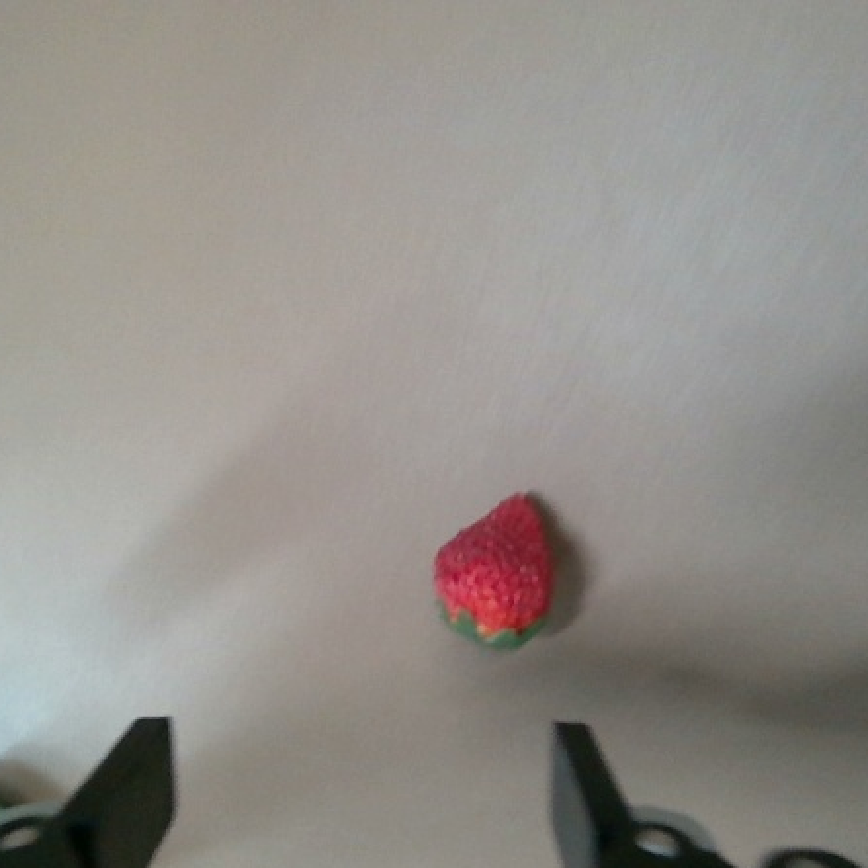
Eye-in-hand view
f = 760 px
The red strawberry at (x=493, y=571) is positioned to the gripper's right.
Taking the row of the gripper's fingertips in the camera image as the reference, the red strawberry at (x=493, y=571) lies above it.
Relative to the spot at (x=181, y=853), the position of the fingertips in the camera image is higher.
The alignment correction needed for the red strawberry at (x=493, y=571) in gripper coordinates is 3.0 cm to the right and 3.2 cm up.
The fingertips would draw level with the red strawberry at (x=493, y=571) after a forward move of 3.0 cm.
